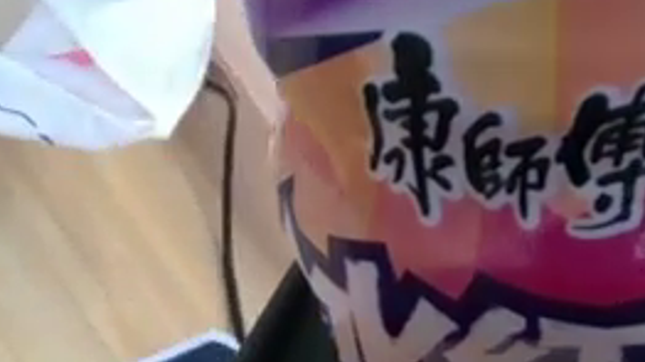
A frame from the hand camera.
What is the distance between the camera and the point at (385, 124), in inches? Approximately 2.5 inches
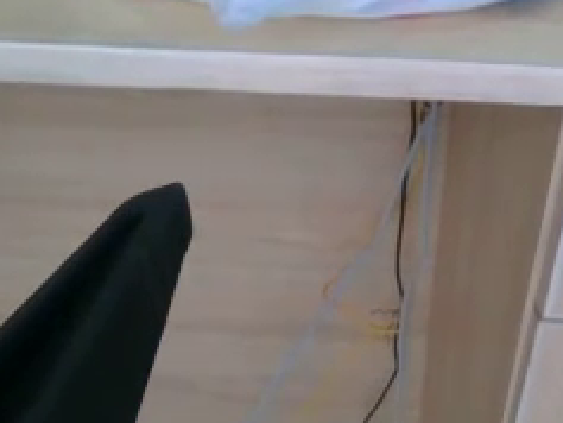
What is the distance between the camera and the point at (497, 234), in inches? Approximately 19.7 inches
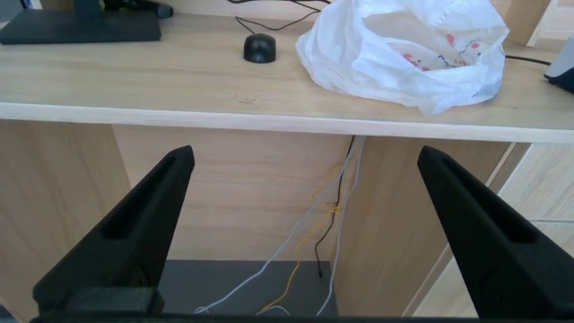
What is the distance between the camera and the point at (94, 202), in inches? Approximately 29.3 inches
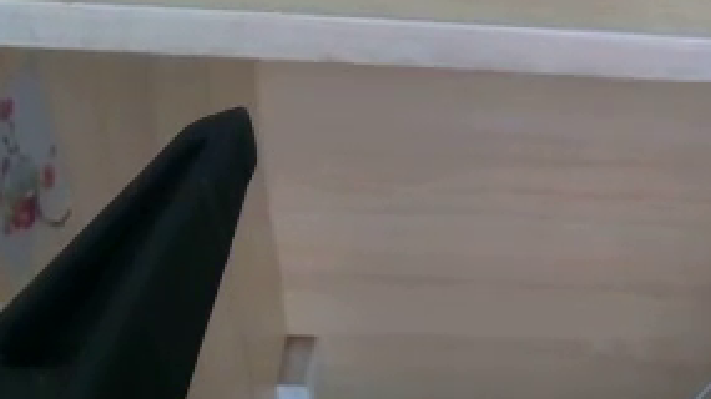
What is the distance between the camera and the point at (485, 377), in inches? Approximately 43.6 inches
